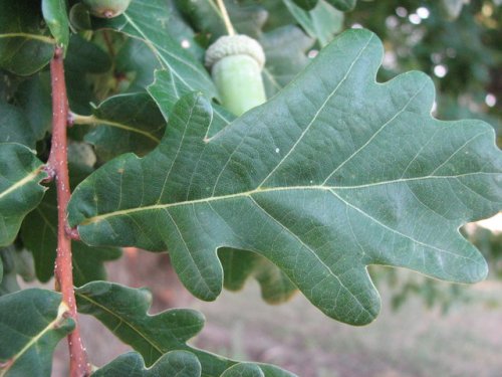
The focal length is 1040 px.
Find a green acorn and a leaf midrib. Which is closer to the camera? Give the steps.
Green acorn: at (237, 71), depth ≈ 27.3 cm
Leaf midrib: at (265, 190), depth ≈ 23.1 cm
Depths: 23.1 < 27.3
Closer to the camera: leaf midrib
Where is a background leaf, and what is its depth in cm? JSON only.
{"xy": [126, 125], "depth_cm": 25.4}
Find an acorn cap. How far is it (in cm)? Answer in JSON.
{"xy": [235, 49], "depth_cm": 27.9}
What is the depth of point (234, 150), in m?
0.23
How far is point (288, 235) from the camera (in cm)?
23.0
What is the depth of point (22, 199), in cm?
23.0
